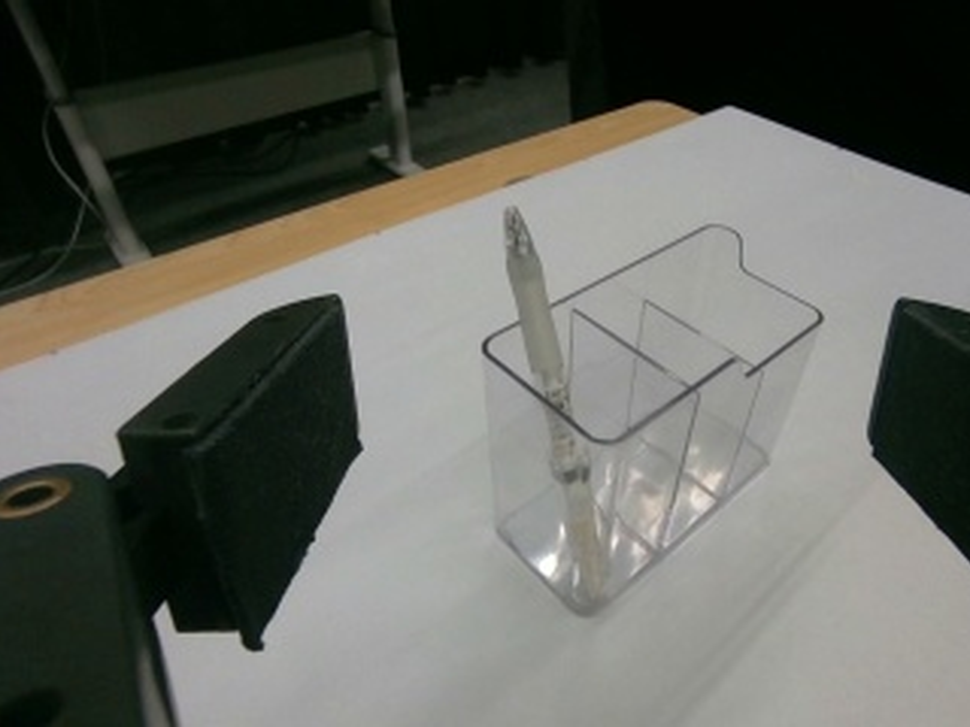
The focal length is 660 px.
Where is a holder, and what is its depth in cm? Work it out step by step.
Pixel: (686, 337)
Edges: (495, 516), (769, 282)
Apparent size = √((769 - 495)² + (516 - 282)²) = 360 px
Physical size ≈ 15.0 cm
Depth = focal length · physical size / apparent size = 660 · 15.0 / 360 = 27.5 cm
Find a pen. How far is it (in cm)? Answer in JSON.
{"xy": [568, 455], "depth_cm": 20.3}
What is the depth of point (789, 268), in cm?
44.5
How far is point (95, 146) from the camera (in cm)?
141.2
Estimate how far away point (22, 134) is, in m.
1.379
